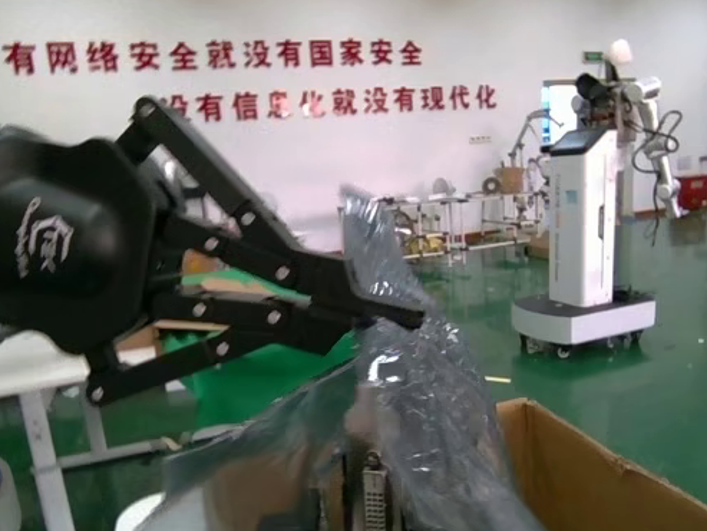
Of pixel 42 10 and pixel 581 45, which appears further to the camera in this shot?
pixel 581 45

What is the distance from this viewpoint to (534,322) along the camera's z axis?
3149 millimetres

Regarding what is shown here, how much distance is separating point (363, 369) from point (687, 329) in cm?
378.6

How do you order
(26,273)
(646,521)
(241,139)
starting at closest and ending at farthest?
(26,273) < (646,521) < (241,139)

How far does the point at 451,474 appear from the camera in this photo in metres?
0.14

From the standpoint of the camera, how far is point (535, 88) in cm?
622.7

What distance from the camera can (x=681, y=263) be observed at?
16.075 feet

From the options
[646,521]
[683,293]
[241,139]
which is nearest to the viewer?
[646,521]

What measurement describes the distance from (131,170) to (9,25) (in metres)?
5.55

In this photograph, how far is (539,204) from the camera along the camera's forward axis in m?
5.73

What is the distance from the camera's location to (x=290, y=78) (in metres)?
5.40

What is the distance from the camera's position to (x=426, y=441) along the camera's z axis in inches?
5.91

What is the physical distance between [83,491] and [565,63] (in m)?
6.15

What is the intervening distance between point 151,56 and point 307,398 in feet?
17.95

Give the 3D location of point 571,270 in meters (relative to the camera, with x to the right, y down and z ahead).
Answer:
(1.185, 0.030, 3.099)

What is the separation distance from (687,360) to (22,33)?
537.1cm

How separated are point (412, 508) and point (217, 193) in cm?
12.3

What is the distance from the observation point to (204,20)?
200.18 inches

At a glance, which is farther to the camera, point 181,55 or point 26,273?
point 181,55

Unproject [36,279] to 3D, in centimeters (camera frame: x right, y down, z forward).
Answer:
(-10.8, 0.5, 18.6)

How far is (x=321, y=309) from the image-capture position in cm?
19.8

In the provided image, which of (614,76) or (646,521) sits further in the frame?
(614,76)

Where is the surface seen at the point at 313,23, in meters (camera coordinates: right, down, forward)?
(-0.382, -2.267, 5.390)
